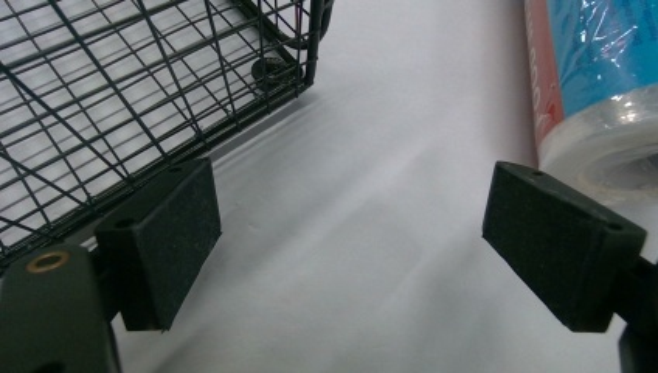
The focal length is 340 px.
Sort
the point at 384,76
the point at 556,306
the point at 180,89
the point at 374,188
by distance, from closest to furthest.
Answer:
1. the point at 556,306
2. the point at 180,89
3. the point at 374,188
4. the point at 384,76

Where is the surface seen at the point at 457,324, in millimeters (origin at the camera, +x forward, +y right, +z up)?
(110, 43, -46)

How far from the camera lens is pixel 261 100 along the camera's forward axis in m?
0.128

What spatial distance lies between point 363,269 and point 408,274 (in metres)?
0.016

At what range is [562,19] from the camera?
12.1cm

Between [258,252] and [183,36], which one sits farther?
[183,36]

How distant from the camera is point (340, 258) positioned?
114mm

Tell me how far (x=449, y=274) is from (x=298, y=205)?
0.190 feet

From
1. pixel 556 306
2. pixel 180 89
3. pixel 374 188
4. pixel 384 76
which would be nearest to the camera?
pixel 556 306

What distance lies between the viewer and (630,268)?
0.063 m

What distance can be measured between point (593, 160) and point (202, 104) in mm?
138

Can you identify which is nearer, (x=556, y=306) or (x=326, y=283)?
(x=556, y=306)

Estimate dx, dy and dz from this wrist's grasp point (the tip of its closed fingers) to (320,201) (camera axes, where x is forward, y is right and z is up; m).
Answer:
(0.009, -0.013, 0.001)

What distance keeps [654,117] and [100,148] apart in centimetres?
17.3

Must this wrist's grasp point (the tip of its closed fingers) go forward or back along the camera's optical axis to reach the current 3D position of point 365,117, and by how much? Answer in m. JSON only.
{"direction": "forward", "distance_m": 0.024}

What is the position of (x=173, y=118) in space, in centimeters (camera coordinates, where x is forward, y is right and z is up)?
(12.8, -5.9, 2.6)

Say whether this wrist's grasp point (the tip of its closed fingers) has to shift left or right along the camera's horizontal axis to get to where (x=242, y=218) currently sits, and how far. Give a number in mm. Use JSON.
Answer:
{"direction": "left", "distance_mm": 40}

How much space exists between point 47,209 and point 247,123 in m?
0.074

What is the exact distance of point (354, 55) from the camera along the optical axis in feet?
0.489

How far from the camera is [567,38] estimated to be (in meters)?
0.116

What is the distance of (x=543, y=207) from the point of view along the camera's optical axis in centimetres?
7.6

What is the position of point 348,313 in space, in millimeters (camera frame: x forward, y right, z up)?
(108, 7, -41)

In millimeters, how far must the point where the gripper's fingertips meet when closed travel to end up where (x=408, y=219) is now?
22

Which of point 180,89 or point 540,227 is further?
point 180,89

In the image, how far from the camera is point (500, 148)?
14.0 cm

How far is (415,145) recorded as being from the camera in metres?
0.135
